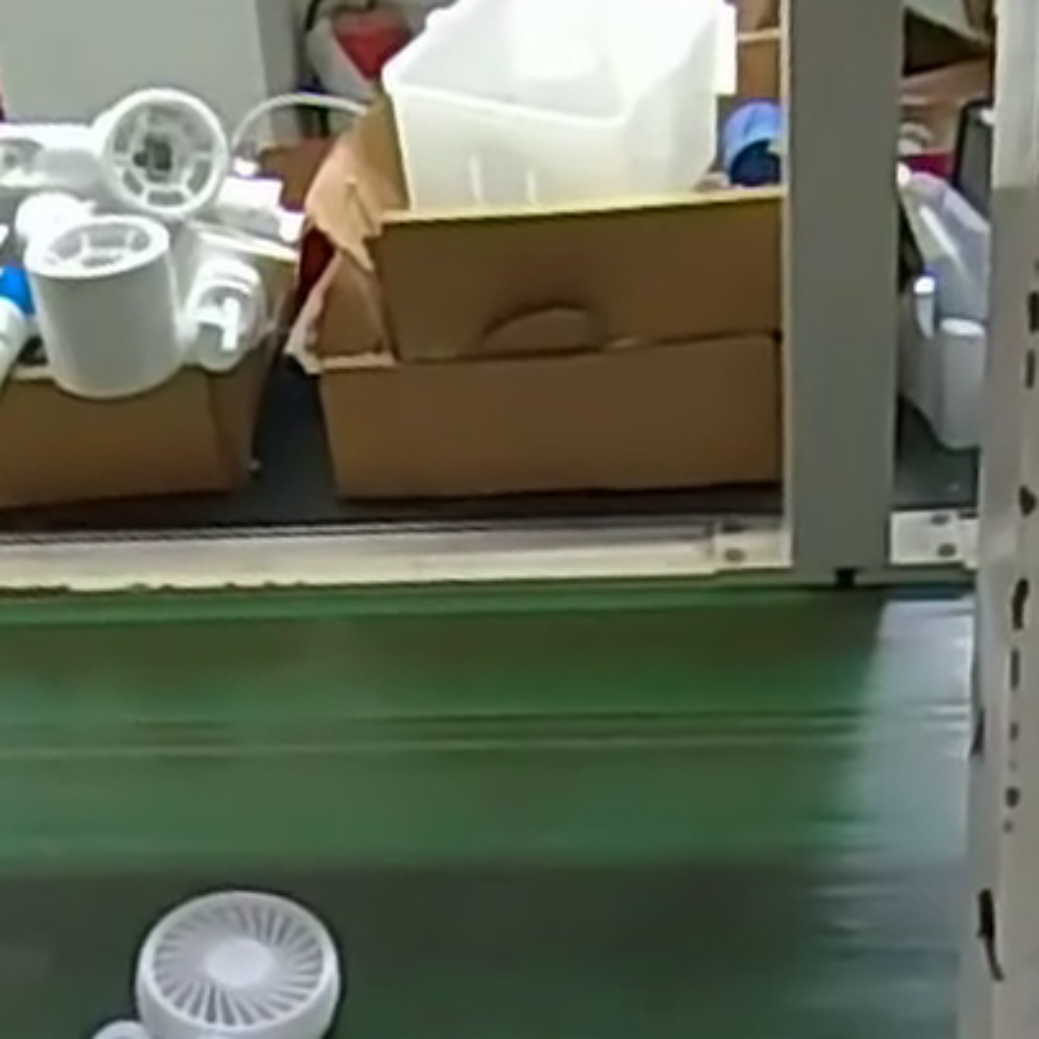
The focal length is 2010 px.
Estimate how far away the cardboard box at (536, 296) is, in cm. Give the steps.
Opposite edges: (290, 333), (779, 333)
Physical size ≈ 21.7 cm
Apparent size = 779 − 290 = 489 px
Distance = focal length × physical size ÷ apparent size = 2010 × 21.7 ÷ 489 = 89.2 cm
